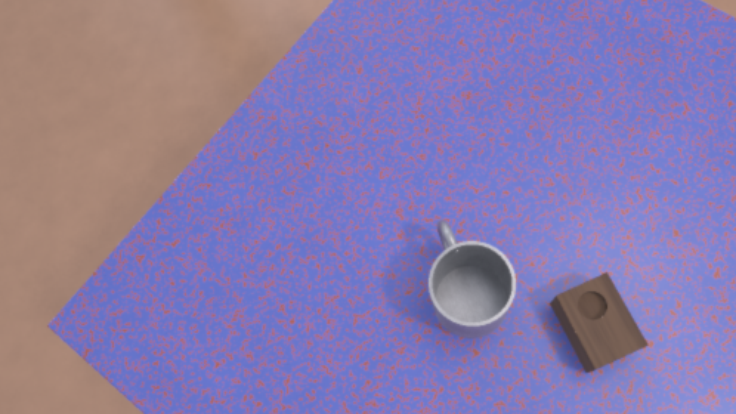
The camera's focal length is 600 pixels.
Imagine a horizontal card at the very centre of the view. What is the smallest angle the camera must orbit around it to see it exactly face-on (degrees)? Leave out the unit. 21
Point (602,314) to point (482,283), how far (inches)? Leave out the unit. 5
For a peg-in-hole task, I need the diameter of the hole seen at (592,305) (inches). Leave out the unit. 1
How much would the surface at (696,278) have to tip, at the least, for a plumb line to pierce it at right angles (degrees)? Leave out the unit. 0
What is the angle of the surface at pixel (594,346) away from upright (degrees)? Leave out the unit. 89
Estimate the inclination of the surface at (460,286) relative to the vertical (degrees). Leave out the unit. 90
